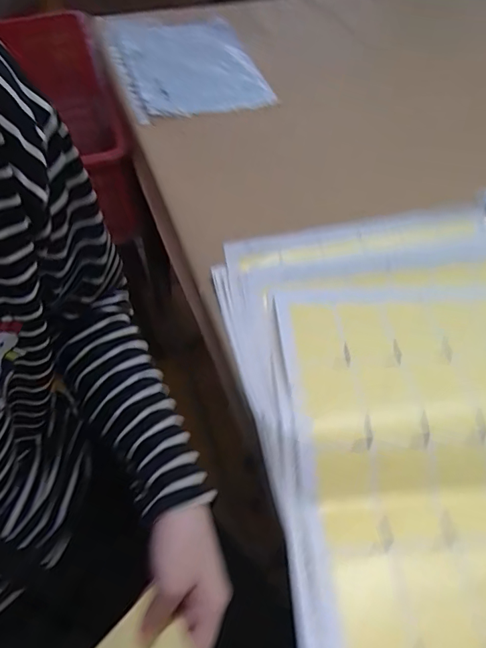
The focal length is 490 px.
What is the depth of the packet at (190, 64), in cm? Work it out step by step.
Edge pixels: (104, 27), (277, 100)
Physical size ≈ 32.2 cm
Size in the image = √((277 - 104)² + (100 - 27)²) = 188 px
Depth = focal length · physical size / size in the image = 490 · 32.2 / 188 = 83.9 cm
